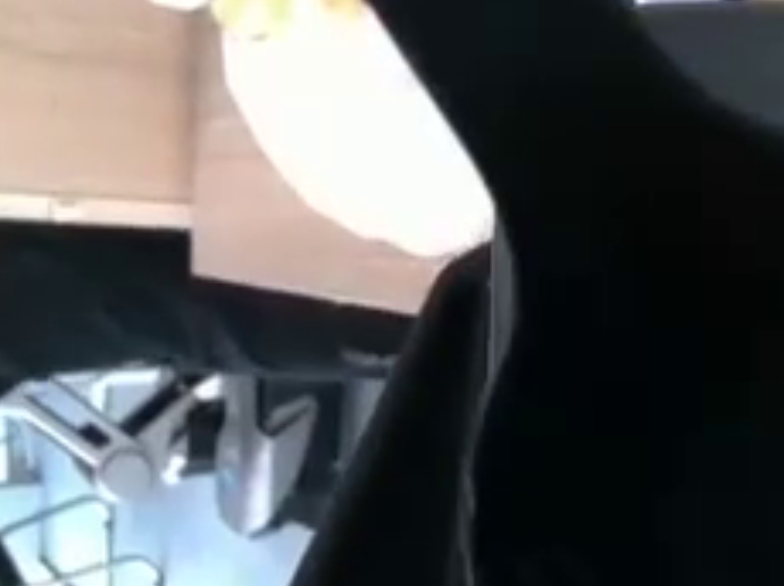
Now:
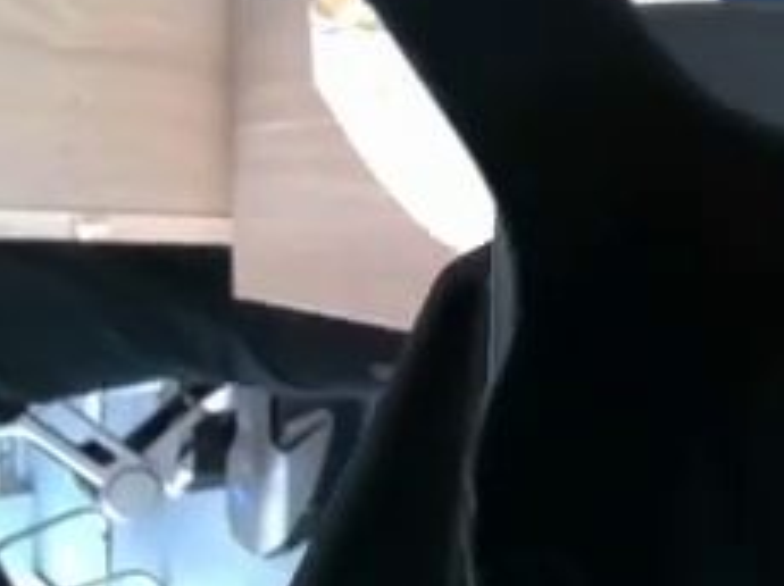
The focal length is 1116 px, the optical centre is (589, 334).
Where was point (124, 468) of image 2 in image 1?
[118, 450]
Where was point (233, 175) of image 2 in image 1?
[193, 166]
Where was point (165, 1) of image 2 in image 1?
[135, 12]
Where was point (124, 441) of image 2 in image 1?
[119, 425]
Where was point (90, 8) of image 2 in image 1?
[68, 17]
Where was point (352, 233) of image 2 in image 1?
[283, 215]
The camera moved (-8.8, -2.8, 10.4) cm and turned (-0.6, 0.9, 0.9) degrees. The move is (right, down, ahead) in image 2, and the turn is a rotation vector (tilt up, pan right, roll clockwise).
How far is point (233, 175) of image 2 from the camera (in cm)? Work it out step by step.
Same point in image 1: (193, 166)
Lens distortion: small
Without the rotation = (193, 166) rotated by (0.6, -0.9, -0.9) degrees = (170, 159)
Disparity in x = 170 - 233 = -63 px
Pixels from centre = 170 - 589 = -419 px
Depth = (focal length × move right - pixels from centre × move ahead) / disparity = (1116 × (-8.8) - (-419) × 10.4) / (-63) = (-9820.8 - (-4357.6)) / (-63) = -5463.2 / (-63) = 86.7 cm
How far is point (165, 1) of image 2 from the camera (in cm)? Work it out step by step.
Same point in image 1: (135, 12)
Lens distortion: small
Without the rotation = (135, 12) rotated by (0.6, -0.9, -0.9) degrees = (108, 5)
Disparity in x = 108 - 165 = -57 px
Pixels from centre = 108 - 589 = -481 px
Depth = (focal length × move right - pixels from centre × move ahead) / disparity = (1116 × (-8.8) - (-481) × 10.4) / (-57) = (-9820.8 - (-5002.4)) / (-57) = -4818.4 / (-57) = 84.5 cm
